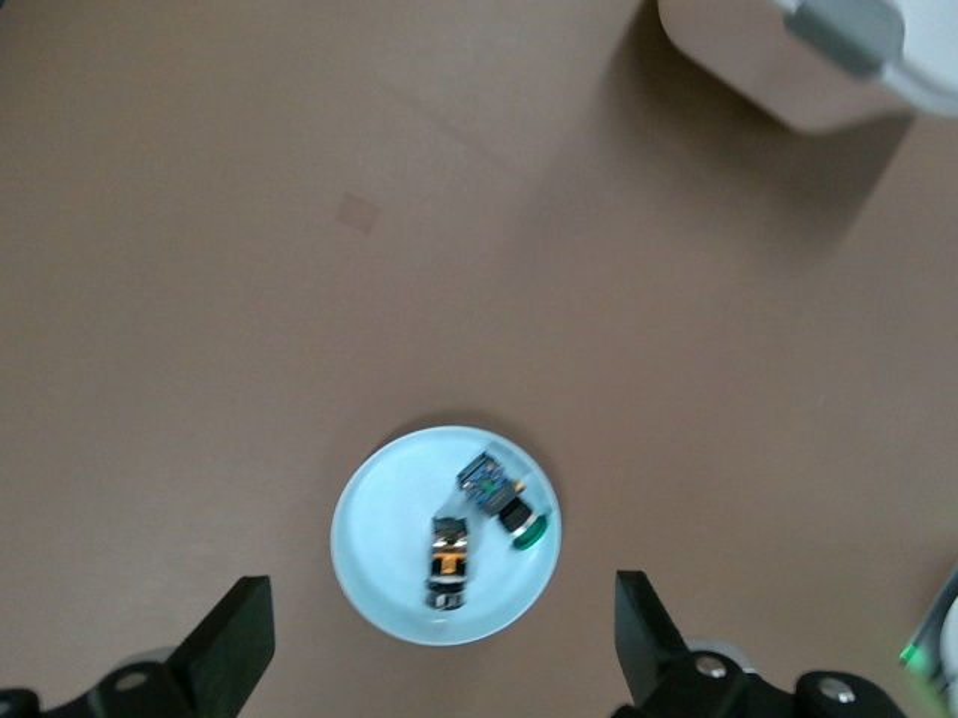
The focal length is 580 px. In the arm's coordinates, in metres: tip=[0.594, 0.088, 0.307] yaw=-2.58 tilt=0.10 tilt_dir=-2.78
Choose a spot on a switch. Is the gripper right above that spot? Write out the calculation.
Switch: pixel (448, 558)
Going straight down, the gripper lands at: (435, 401)
Gap right in the image ≈ 0.008 m
Gap up in the image ≈ -0.119 m
Image right, in the arm's axes = (cos(yaw), sin(yaw)) = (cos(-2.58), sin(-2.58)) = (-0.846, -0.533)
Image up, in the arm's axes = (-sin(yaw), cos(yaw)) = (0.533, -0.846)
Move = gap right × image right + gap up × image up = 0.008 × (-0.846, -0.533) + (-0.119) × (0.533, -0.846) = (-0.070, 0.096) m
Target = tip + move = (0.594, 0.088) + (-0.070, 0.096) = (0.524, 0.184) m
Length of the move = √((-0.070)² + 0.096²) = 0.119 m
Lined up (within 0.02 m)? 0.119 ≥ 0.02, so no
